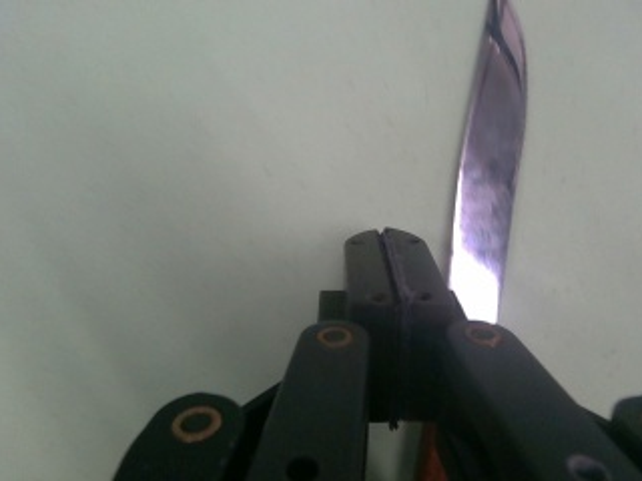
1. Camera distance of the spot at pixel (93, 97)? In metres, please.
0.128 metres
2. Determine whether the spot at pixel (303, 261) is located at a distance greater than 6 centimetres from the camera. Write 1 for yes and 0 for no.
1
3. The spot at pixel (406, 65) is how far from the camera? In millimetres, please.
119 millimetres
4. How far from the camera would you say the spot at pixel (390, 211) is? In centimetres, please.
11.5 centimetres
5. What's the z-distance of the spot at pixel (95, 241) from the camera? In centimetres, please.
12.2 centimetres
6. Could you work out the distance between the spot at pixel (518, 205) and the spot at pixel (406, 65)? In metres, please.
0.049 metres
